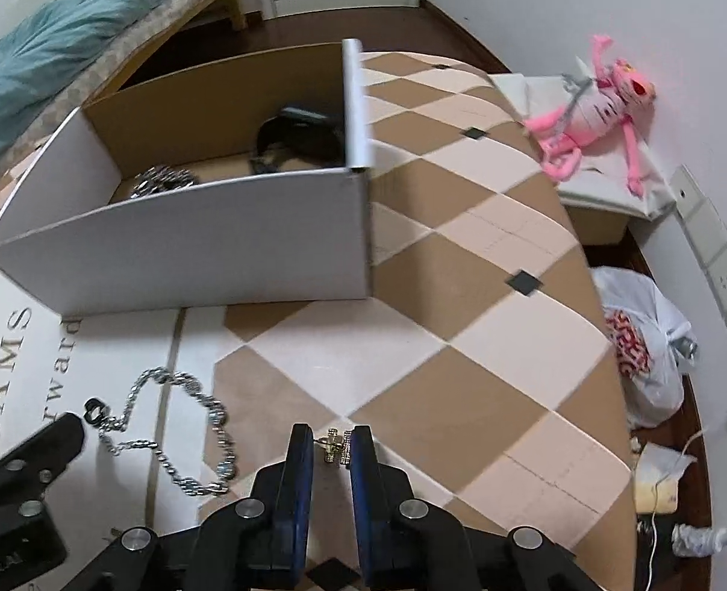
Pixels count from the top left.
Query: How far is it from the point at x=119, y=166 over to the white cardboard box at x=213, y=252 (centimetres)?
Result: 16.3 centimetres
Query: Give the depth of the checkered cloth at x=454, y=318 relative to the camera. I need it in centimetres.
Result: 15.5 centimetres
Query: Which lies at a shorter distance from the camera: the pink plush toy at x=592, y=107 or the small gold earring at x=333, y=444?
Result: The small gold earring
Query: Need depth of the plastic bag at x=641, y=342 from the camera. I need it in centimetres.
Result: 41.9 centimetres
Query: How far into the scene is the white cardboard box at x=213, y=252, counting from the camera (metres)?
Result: 0.128 metres
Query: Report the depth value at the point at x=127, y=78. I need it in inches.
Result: 27.6 inches
